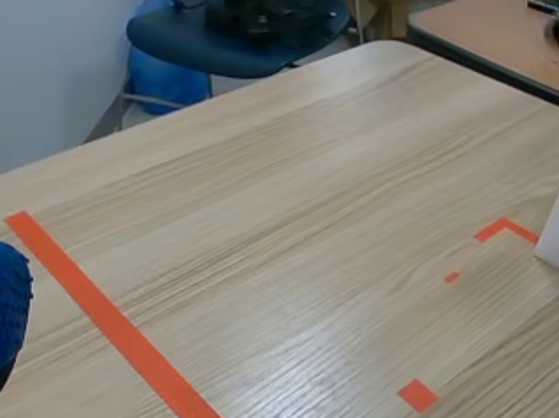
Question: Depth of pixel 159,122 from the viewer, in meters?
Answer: approx. 0.648 m

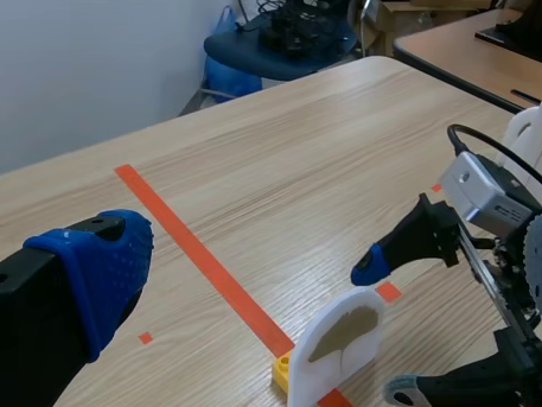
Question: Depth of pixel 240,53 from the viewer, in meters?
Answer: approx. 1.592 m

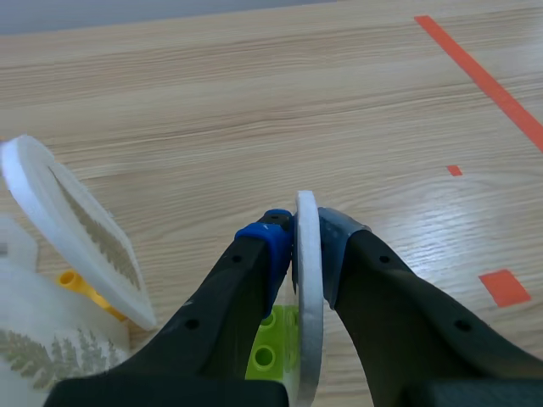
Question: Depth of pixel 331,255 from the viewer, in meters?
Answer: approx. 0.133 m

